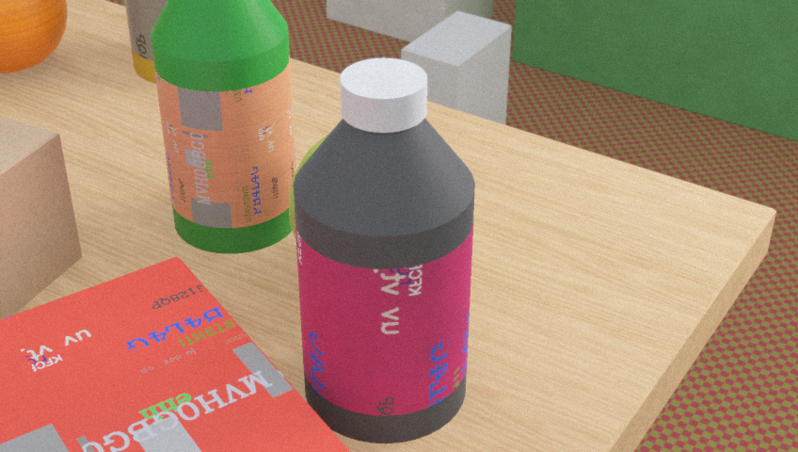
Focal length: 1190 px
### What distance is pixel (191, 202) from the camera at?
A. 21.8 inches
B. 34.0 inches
A

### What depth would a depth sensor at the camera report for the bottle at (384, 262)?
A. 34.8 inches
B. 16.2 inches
B

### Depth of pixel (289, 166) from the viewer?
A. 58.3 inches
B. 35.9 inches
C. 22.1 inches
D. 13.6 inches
C

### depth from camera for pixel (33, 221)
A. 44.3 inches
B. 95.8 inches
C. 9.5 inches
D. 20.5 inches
D

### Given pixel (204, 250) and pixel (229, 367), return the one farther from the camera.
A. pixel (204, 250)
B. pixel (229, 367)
A

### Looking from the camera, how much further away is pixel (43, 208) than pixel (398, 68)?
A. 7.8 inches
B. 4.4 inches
B

